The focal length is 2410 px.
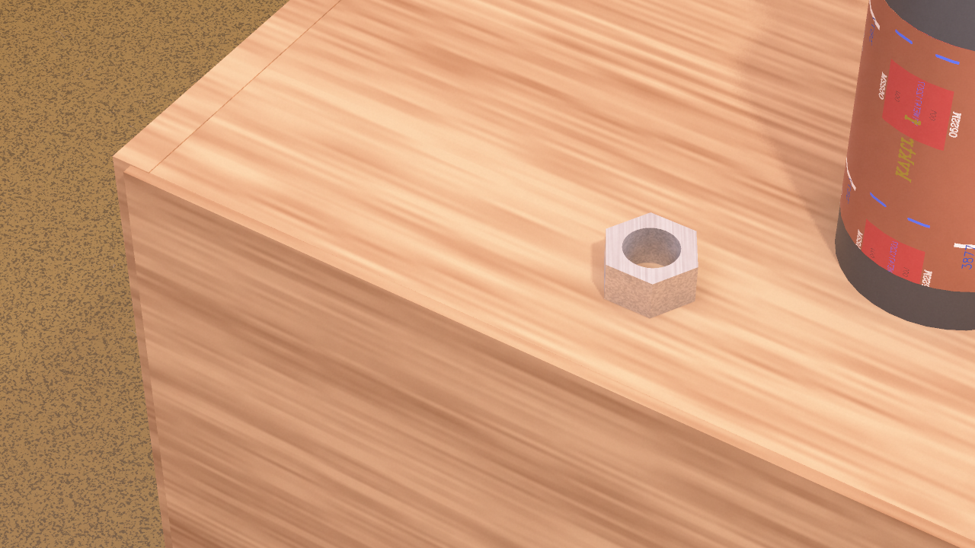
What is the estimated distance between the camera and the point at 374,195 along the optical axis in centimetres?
71.1

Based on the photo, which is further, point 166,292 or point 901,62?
point 166,292

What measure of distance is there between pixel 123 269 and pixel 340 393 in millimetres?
737

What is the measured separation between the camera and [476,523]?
72.8 centimetres

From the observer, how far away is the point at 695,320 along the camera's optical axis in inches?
26.54

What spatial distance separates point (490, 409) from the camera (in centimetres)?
68.9

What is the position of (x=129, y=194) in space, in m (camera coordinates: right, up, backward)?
(-0.107, 0.024, -0.724)

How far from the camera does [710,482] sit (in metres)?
0.655

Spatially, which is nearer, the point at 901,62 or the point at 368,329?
the point at 901,62

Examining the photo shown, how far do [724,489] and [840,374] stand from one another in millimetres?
45

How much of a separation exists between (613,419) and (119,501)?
0.694 meters

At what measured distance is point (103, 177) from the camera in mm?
1501

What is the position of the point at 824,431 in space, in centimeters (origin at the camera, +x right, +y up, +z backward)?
(9.0, -4.2, -64.4)

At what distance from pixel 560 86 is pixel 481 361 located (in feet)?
0.367

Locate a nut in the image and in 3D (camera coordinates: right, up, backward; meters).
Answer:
(653,248), at (0.047, 0.007, -0.687)

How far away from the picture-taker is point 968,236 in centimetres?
64.7

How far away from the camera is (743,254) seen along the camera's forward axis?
0.694 metres

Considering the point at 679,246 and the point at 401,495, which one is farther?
the point at 401,495
